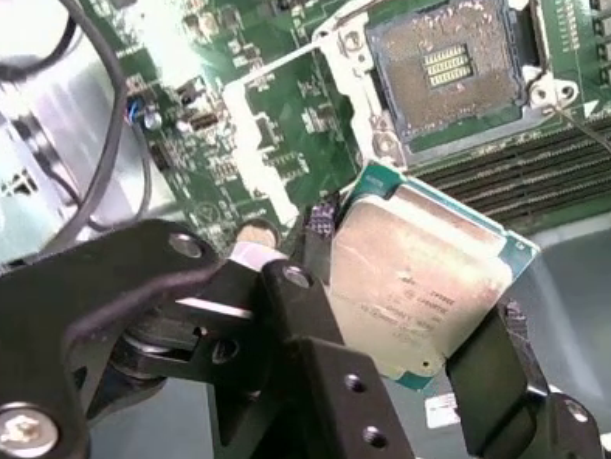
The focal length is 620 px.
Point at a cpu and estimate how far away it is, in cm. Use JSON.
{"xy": [416, 289], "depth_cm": 14.8}
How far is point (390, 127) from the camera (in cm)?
27.8
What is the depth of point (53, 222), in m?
0.225
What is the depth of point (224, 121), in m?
0.283
